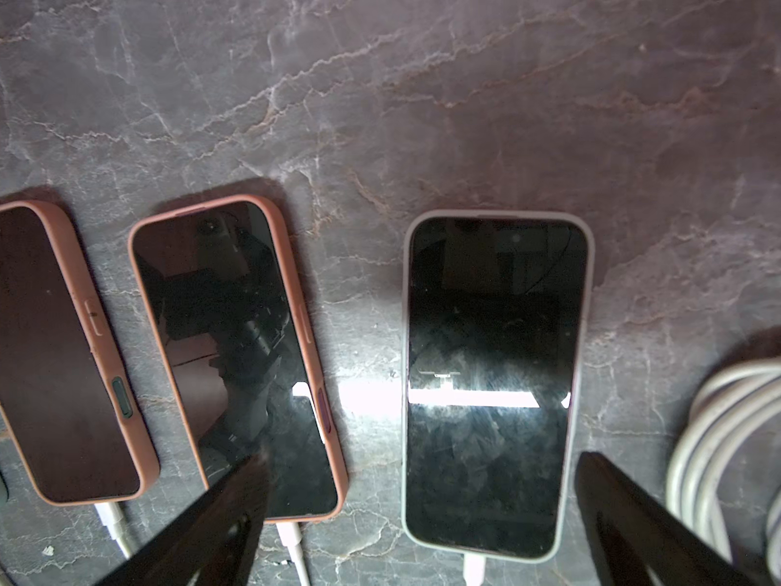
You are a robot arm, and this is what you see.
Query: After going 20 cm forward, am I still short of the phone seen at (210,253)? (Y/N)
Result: N
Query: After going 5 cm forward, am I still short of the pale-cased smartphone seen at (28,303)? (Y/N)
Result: Y
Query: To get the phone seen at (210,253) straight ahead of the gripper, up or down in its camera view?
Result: Looks like up.
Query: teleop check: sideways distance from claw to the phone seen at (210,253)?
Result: Best guess: 9.6 cm left.
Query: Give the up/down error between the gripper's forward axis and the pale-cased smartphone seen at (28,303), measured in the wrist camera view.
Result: About 0.6 cm up.
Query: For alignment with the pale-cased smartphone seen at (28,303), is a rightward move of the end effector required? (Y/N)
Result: N
